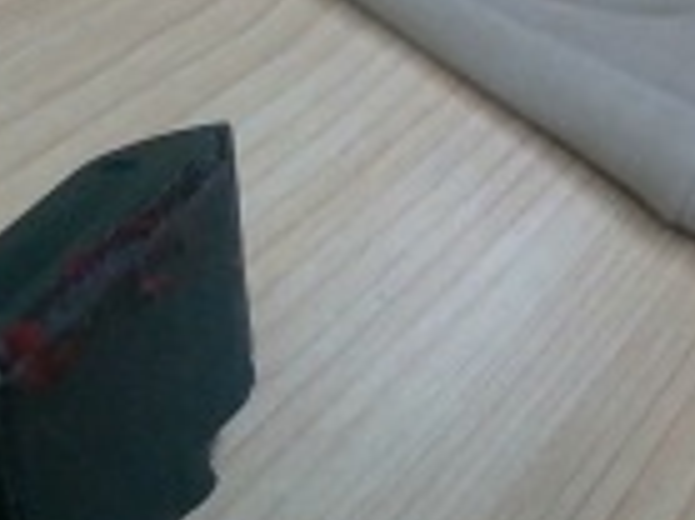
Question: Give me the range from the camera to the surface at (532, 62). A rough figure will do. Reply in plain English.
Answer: Seen from the camera, the surface at (532, 62) lies at a depth of 183 mm.

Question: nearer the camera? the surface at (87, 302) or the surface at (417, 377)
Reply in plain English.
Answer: From the camera's viewpoint, the closer of the surface at (87, 302) and the surface at (417, 377) is the surface at (87, 302).

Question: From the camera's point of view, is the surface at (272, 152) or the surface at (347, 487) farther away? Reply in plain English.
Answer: Of the surface at (347, 487) and the surface at (272, 152), the more remote from the camera is the surface at (272, 152).

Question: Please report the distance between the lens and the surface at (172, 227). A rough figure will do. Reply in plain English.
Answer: The surface at (172, 227) sits 86 mm from the camera.

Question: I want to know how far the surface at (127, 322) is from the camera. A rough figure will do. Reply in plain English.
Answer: The camera sees the surface at (127, 322) at a depth of 81 mm.

